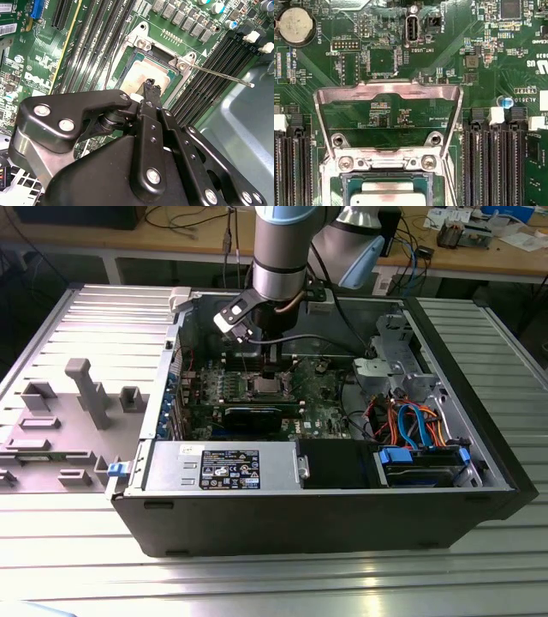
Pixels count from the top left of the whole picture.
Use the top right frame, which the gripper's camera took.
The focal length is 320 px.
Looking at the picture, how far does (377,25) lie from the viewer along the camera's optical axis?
0.18m

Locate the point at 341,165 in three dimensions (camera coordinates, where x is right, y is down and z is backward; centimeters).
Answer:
(-3.9, 3.5, -17.8)

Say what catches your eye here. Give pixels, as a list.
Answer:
- cpu cover (388, 96)

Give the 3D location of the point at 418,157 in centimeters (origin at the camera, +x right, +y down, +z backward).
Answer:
(0.4, 3.1, -18.3)

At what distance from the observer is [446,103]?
0.618 feet

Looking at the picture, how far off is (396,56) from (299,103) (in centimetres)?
6.2

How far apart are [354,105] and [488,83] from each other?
7.7 cm

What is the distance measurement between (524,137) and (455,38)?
6.7cm

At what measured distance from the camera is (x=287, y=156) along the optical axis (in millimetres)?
178

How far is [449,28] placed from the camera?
18.9 centimetres

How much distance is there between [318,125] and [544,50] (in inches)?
5.38

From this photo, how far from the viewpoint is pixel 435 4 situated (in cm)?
18.8

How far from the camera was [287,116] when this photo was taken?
0.585ft

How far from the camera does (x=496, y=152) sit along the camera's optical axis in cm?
18.8

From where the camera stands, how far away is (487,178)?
188 mm
